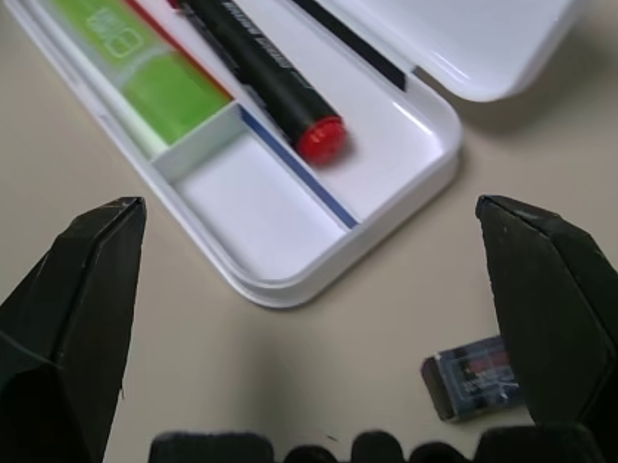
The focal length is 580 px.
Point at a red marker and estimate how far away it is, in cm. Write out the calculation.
Pixel: (309, 122)
Endpoints: (226, 63), (261, 32)
Size in the image = sqrt((261 - 226)^2 + (63 - 32)^2) = 47 px
True size: about 1.6 cm
Distance from the camera = focal length * true size / size in the image = 580 * 1.6 / 47 = 19.7 cm
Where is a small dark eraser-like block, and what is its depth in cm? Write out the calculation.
Pixel: (470, 379)
Endpoints: (461, 348), (479, 413)
Size in the image = sqrt((479 - 461)^2 + (413 - 348)^2) = 67 px
True size: about 1.6 cm
Distance from the camera = focal length * true size / size in the image = 580 * 1.6 / 67 = 13.9 cm
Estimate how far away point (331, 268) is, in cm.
16.7
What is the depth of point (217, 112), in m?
0.19
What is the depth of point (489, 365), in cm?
14.2
